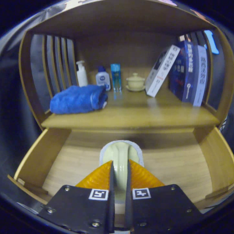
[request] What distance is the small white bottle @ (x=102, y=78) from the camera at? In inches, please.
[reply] Looks like 17.0 inches.
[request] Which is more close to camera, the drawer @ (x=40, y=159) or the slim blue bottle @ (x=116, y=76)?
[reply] the drawer
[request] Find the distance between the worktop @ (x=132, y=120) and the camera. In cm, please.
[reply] 25.2 centimetres, roughly.
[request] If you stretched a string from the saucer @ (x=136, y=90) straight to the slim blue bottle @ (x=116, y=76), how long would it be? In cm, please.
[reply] Around 10.5 centimetres.
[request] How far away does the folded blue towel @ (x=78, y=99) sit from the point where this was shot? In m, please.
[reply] 0.276 metres.
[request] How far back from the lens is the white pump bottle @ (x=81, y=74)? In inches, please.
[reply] I'd estimate 16.4 inches.
